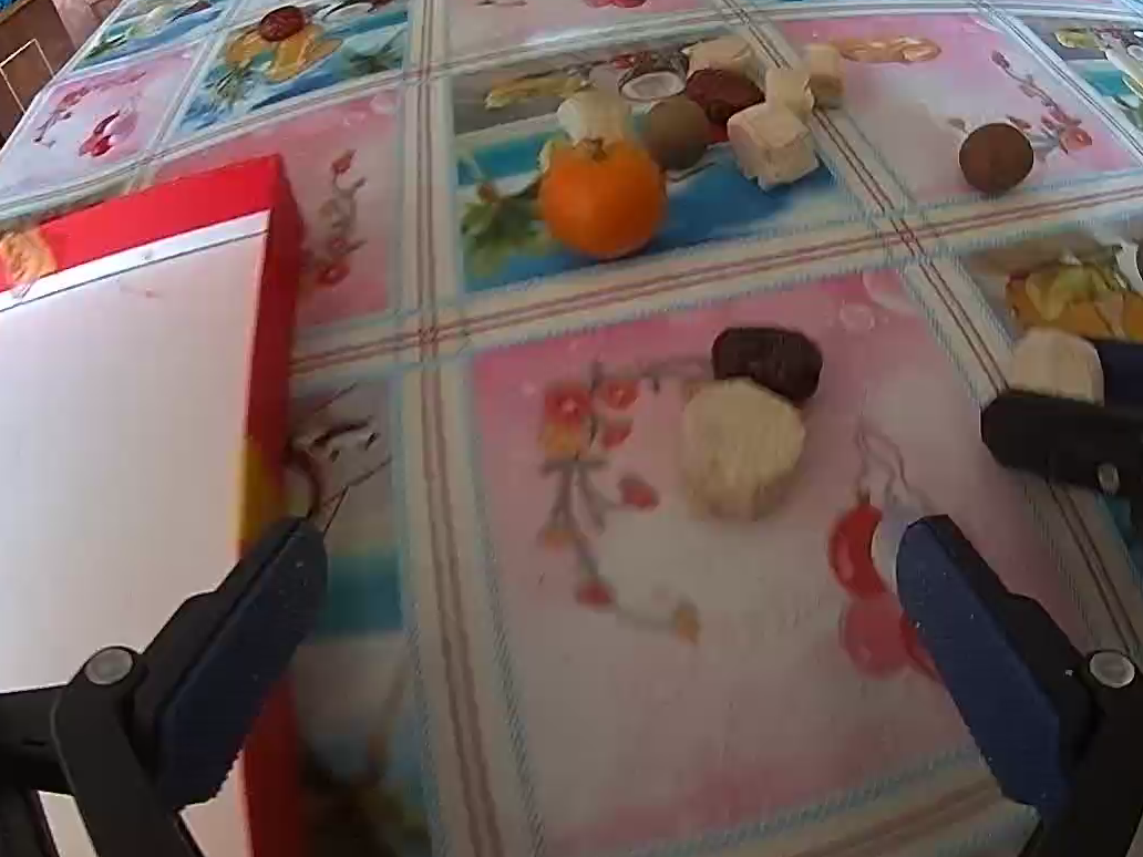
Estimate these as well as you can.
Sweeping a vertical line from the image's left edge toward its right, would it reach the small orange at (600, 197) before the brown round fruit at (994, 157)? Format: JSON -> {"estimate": "yes"}
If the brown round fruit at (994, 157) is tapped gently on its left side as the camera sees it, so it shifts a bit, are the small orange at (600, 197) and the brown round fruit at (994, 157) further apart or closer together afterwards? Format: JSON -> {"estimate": "further apart"}
